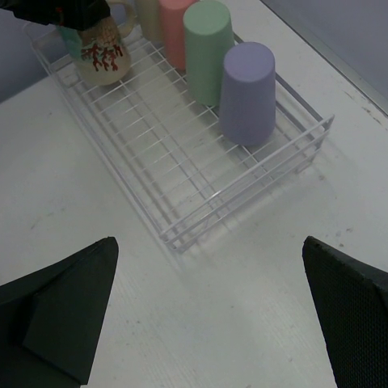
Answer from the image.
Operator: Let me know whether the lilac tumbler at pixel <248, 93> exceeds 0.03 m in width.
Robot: yes
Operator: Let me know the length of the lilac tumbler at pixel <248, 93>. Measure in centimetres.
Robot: Approximately 14.3 cm.
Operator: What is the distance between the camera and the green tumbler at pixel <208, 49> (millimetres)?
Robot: The depth is 407 mm.
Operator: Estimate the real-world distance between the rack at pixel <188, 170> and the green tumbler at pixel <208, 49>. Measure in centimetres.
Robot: I'd say 18.7 cm.
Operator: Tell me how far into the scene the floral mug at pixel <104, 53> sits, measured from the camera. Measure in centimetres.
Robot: It's roughly 47.8 cm from the lens.
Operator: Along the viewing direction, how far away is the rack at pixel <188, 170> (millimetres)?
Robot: Approximately 518 mm.
